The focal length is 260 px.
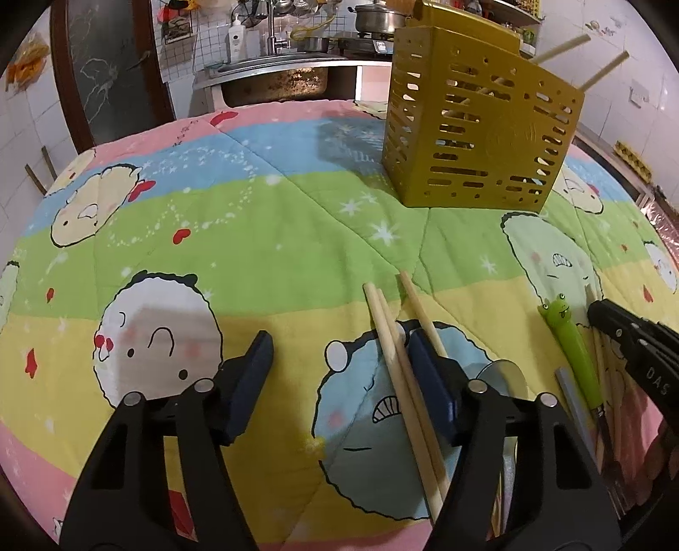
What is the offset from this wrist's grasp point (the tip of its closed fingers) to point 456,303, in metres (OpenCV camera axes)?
(0.065, -0.016, 0.004)

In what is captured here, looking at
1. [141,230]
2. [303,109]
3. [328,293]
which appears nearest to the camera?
[328,293]

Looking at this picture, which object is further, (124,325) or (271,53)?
(271,53)

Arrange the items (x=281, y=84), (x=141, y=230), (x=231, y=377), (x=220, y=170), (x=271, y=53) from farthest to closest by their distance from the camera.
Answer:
1. (x=271, y=53)
2. (x=281, y=84)
3. (x=220, y=170)
4. (x=141, y=230)
5. (x=231, y=377)

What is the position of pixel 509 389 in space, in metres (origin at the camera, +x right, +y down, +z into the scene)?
(0.084, 0.060, 0.101)

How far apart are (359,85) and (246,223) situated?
3.335 feet

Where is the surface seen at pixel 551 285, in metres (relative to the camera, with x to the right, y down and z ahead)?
(0.151, 0.011, 0.141)

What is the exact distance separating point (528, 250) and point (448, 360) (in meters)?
0.133

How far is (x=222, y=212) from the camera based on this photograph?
174 millimetres

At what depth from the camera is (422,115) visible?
0.441 feet

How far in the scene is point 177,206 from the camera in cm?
17.8

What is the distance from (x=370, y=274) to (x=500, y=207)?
142 mm

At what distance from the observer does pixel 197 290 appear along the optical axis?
13.5 centimetres

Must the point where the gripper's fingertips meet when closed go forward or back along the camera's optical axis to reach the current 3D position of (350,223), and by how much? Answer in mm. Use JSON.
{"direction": "forward", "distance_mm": 38}

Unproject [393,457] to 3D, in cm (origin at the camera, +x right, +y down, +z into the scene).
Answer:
(2.3, 7.9, 8.8)

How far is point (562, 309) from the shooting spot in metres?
0.119

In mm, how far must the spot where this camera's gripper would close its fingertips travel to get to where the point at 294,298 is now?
31

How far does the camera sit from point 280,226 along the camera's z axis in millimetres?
165

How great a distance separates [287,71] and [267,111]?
2.379ft

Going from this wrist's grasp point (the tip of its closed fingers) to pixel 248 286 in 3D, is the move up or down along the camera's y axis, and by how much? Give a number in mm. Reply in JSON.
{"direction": "up", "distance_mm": 26}

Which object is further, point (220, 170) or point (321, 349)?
point (220, 170)

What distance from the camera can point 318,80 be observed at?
85.6 centimetres

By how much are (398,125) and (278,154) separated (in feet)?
0.359

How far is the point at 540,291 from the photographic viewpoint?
0.454ft

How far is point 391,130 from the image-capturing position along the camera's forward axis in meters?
0.194

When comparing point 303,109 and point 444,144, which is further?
point 303,109

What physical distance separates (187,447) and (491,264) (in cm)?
17.9
